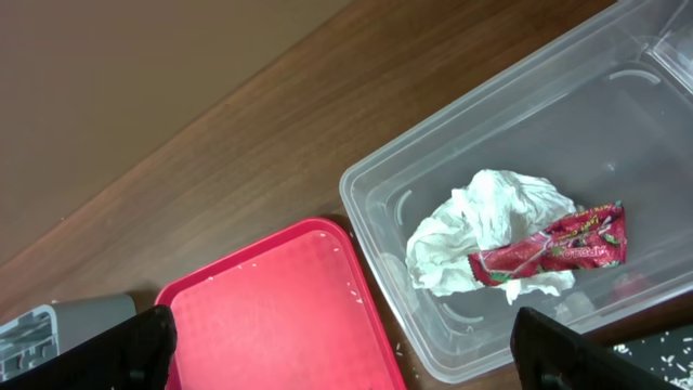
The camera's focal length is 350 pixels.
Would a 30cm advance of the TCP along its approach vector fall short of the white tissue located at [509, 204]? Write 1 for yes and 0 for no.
0
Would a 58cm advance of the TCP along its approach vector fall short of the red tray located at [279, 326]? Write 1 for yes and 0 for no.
0
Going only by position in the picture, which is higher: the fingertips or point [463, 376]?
The fingertips are higher in the picture.
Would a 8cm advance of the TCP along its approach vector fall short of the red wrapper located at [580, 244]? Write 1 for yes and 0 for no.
1
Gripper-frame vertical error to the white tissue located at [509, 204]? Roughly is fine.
Move the gripper 3in down.
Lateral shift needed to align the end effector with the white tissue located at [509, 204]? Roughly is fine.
For the white tissue located at [509, 204]: 6in right.
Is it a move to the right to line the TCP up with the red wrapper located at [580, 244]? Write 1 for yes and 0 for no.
1
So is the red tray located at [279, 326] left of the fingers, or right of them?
For the red tray located at [279, 326], it's left.
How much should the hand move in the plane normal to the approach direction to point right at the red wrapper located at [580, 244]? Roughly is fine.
It's 8in right and 4in down in the gripper's frame.
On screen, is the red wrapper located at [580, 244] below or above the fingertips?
In the image, the red wrapper located at [580, 244] is above the fingertips.
